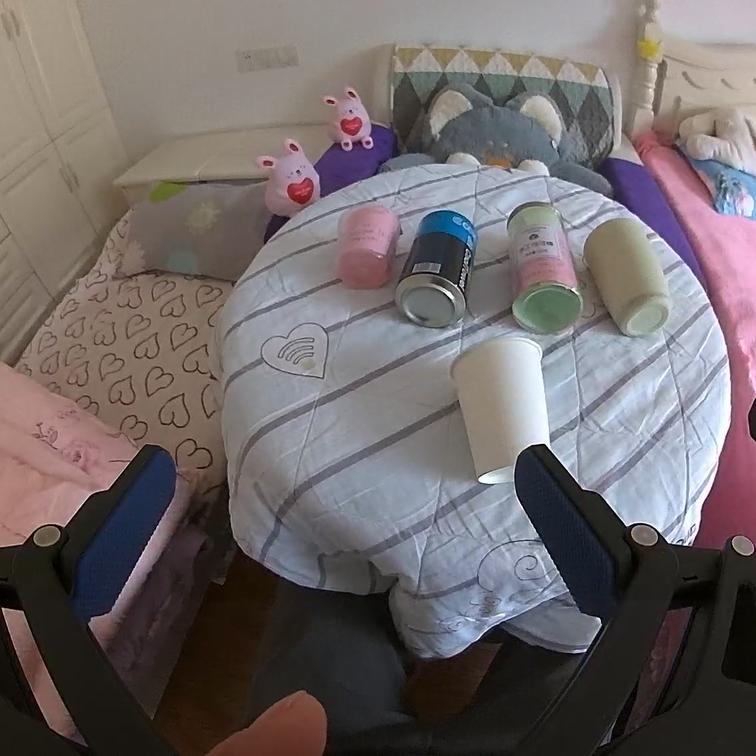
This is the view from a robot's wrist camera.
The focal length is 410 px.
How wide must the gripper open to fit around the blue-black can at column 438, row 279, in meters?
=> 0.059 m.
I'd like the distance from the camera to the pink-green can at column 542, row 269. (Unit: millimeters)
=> 327 mm.
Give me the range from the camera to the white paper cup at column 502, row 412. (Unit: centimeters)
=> 25.2 cm.
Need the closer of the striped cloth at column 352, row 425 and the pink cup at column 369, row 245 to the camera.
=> The striped cloth.
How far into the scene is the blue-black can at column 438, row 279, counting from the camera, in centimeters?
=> 33.8 cm.
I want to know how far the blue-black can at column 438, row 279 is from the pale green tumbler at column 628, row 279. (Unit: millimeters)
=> 188 mm.
